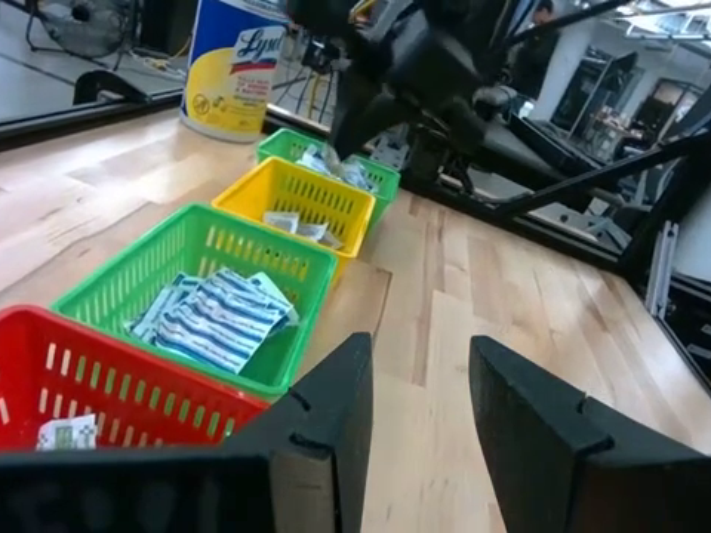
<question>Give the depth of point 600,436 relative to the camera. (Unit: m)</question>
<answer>About 0.061 m.</answer>
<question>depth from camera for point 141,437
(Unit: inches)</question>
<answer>About 9.1 in.</answer>
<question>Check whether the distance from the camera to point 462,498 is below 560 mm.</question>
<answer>Yes.</answer>
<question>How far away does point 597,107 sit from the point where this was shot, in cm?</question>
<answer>About 372.8 cm.</answer>
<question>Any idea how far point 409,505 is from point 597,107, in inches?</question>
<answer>About 165.1 in.</answer>
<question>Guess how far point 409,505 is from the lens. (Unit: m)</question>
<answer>About 0.273 m.</answer>
